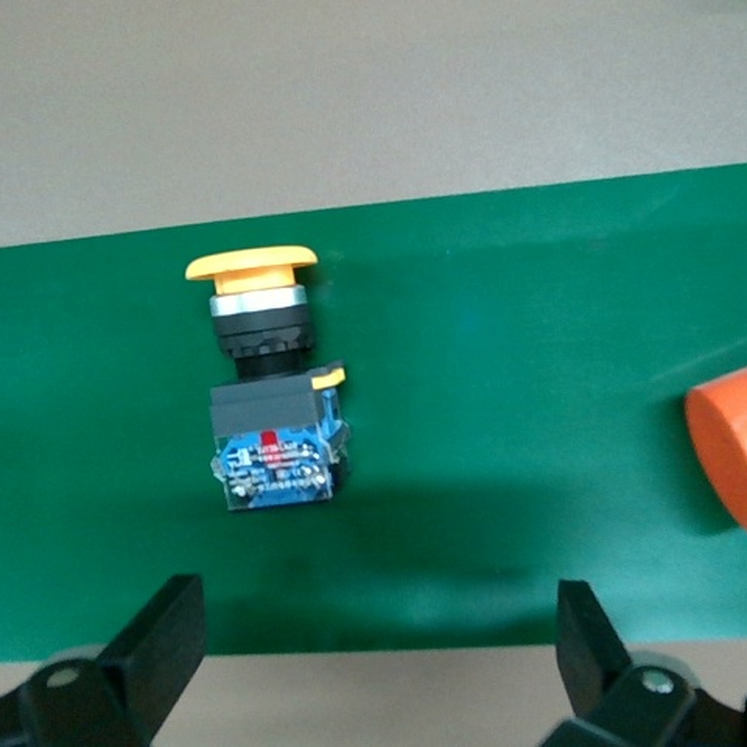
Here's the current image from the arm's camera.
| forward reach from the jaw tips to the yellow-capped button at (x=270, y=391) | 0.9 in |
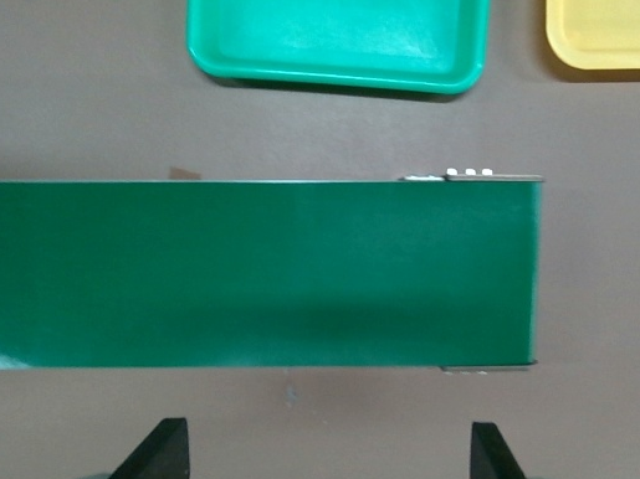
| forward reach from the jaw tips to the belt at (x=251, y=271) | 8.6 in |
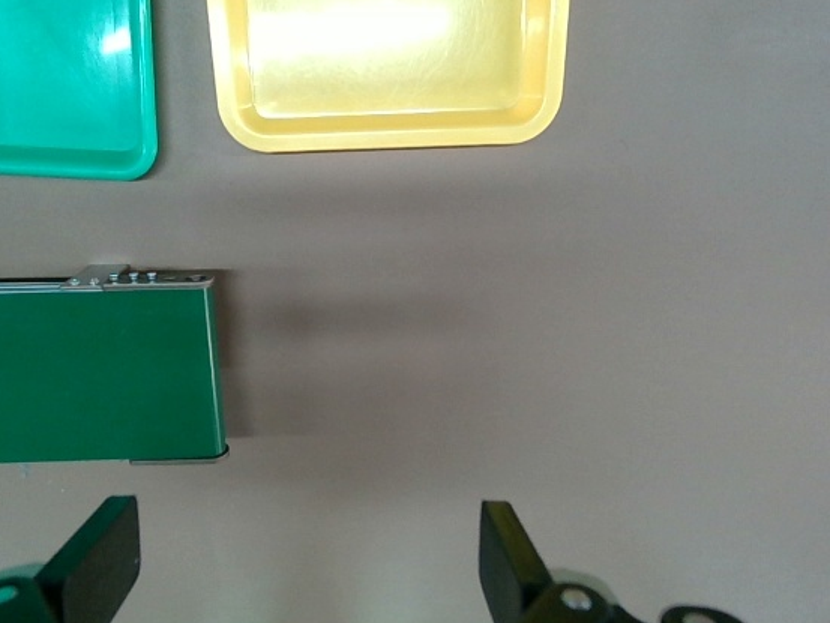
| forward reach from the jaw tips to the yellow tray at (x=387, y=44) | 12.5 in |
